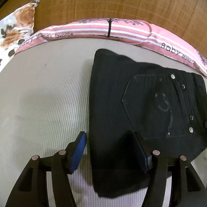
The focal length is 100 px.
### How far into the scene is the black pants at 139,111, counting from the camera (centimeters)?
~12.7 centimeters

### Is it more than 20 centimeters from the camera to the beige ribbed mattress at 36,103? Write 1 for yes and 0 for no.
0

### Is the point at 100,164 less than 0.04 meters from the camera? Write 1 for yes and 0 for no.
0

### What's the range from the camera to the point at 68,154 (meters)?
~0.072 meters

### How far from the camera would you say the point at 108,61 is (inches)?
~6.0 inches

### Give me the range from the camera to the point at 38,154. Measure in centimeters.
~10.3 centimeters

